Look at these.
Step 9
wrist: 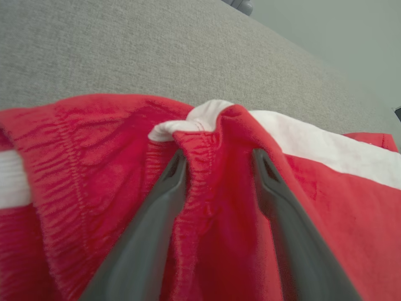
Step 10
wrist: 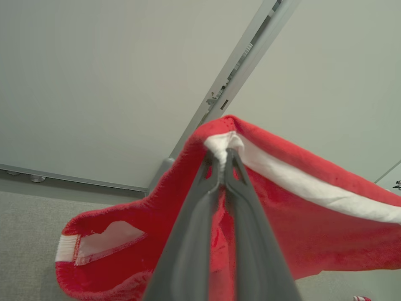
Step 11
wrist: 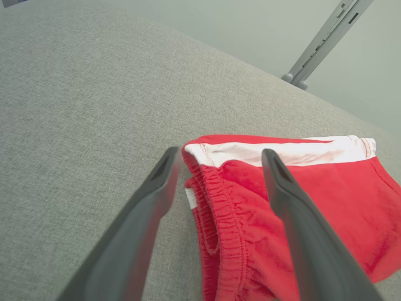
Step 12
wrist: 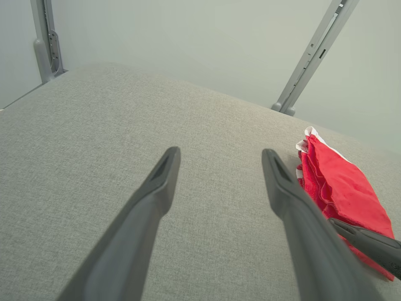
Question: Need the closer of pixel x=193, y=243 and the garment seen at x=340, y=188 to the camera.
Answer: That's pixel x=193, y=243.

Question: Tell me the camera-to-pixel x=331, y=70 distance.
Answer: Close to 29.3 inches.

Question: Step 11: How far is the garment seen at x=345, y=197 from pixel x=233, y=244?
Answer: Just about 6.9 inches.

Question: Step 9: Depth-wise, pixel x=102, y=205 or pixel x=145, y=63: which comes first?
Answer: Should be pixel x=102, y=205.

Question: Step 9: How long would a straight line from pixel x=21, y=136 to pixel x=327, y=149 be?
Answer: Around 6.6 inches, point to point.

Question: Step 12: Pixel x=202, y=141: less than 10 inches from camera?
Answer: no

